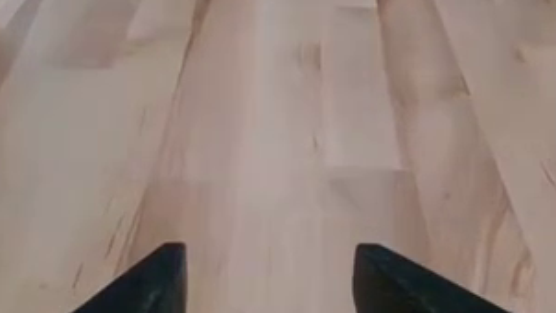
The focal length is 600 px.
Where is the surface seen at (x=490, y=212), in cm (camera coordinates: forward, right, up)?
(30.5, 10.4, -2.8)

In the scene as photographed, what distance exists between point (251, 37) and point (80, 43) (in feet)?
0.397

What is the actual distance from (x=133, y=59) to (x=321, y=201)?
17.5 centimetres

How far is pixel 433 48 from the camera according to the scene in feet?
1.402

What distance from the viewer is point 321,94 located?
376mm

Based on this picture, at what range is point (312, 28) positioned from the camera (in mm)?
441

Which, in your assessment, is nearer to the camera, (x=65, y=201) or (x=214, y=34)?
(x=65, y=201)

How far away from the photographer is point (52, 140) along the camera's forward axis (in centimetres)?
32.8

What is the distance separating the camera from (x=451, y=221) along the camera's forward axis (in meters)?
0.299

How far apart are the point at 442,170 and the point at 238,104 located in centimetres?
12.4

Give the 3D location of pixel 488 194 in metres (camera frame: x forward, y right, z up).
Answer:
(0.316, 0.107, -0.020)

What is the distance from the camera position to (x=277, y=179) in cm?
31.5

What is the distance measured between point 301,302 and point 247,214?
2.23 inches

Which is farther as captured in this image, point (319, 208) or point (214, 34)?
point (214, 34)

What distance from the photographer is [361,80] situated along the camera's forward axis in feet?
1.285

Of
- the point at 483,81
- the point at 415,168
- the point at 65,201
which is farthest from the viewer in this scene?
the point at 483,81

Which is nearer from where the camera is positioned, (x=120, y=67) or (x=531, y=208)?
(x=531, y=208)

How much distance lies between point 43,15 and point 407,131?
0.282 m

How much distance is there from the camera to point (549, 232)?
0.297 m

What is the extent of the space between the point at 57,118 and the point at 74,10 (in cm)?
14.1

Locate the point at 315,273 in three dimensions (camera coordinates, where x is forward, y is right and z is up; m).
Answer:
(0.268, 0.016, -0.052)

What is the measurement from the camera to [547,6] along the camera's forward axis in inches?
19.13

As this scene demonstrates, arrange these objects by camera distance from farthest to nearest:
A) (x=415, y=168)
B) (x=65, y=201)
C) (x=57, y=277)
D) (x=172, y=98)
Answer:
(x=172, y=98)
(x=415, y=168)
(x=65, y=201)
(x=57, y=277)
